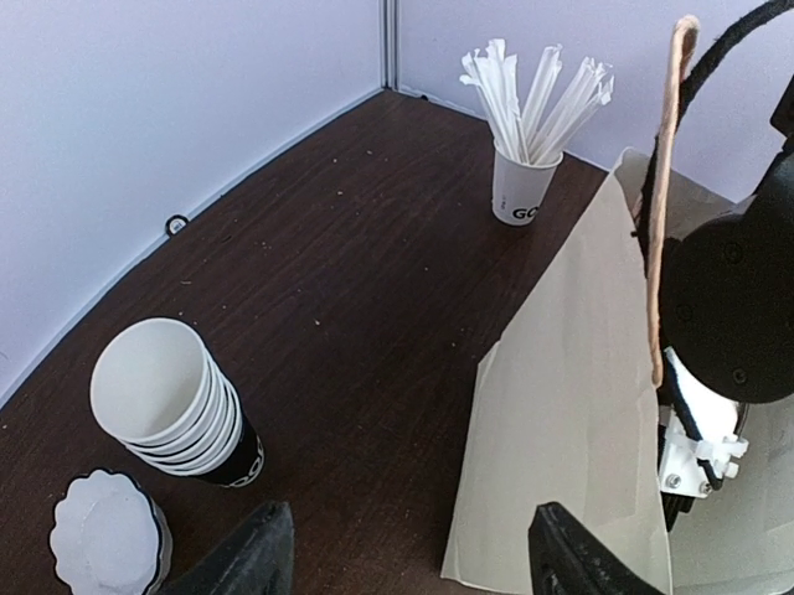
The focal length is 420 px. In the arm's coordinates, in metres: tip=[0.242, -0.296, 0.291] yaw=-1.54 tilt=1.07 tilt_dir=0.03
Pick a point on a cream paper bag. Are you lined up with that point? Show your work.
Cream paper bag: at (591, 399)
Spot straight below the gripper: (411, 566)
Error right in the picture ≈ 0.076 m
Error up in the picture ≈ 0.055 m
Picture right, in the arm's axes = (cos(yaw), sin(yaw)) = (cos(-1.54), sin(-1.54)) = (0.031, -1.000)
Picture up, in the arm's axes = (-sin(yaw), cos(yaw)) = (1.000, 0.031)
Move = error right · picture right + error up · picture up = 0.076 · (0.031, -1.000) + 0.055 · (1.000, 0.031) = (0.057, -0.074) m
New position = tip + move = (0.242, -0.296) + (0.057, -0.074) = (0.299, -0.370) m
Length of the move = √(0.057² + (-0.074)²) = 0.093 m
Lined up (within 0.02 m)? 0.093 ≥ 0.02, so no
